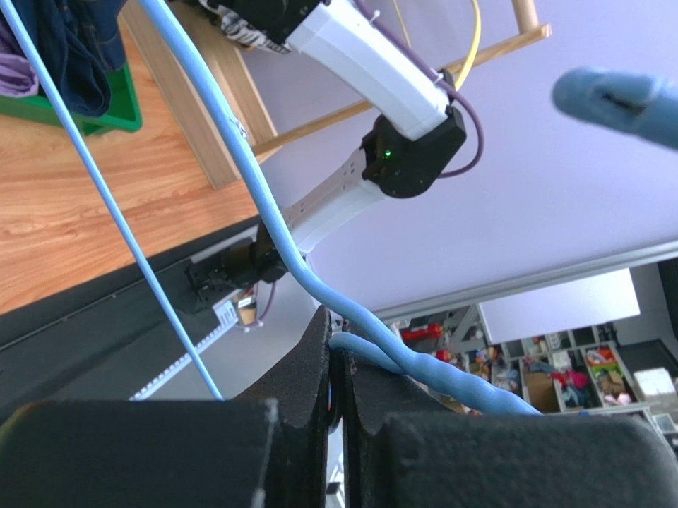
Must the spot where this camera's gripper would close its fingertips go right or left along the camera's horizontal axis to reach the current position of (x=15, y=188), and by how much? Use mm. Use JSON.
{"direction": "left", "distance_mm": 342}

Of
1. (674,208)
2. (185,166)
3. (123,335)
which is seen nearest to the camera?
(123,335)

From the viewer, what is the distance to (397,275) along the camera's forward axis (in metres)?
1.014

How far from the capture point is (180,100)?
74.7cm

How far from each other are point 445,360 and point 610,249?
3.515m

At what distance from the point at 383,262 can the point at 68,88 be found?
2.232 ft

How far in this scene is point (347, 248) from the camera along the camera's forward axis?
1.031 metres

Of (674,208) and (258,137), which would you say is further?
(258,137)

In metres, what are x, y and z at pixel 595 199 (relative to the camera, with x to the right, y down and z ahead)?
(0.478, -0.102, 0.851)

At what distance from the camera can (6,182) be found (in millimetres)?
474

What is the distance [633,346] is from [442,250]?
5364 millimetres

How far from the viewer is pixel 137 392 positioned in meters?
0.546

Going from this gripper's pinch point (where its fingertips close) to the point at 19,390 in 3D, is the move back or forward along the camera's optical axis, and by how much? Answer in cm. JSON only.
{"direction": "forward", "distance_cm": 28.0}

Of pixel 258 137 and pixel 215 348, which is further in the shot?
pixel 258 137

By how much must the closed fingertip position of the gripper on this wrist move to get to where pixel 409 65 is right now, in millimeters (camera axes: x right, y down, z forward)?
(68, -201, 290)

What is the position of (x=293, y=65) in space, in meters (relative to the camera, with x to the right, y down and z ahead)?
(-0.095, -0.392, 0.954)

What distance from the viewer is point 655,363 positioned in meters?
4.797

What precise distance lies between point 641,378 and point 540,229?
15.590 feet

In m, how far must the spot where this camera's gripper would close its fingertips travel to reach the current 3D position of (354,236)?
0.871

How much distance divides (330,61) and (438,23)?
533 millimetres

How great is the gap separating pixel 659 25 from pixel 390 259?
0.625 metres

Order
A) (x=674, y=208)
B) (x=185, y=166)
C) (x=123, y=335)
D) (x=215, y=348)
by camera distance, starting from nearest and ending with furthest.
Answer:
(x=123, y=335) < (x=215, y=348) < (x=185, y=166) < (x=674, y=208)

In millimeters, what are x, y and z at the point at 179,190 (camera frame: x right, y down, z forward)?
(-251, -99, 723)

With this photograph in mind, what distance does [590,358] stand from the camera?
5195 millimetres

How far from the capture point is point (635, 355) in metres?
5.023

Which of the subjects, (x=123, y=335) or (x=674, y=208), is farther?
(x=674, y=208)

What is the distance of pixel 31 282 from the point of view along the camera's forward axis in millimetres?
469
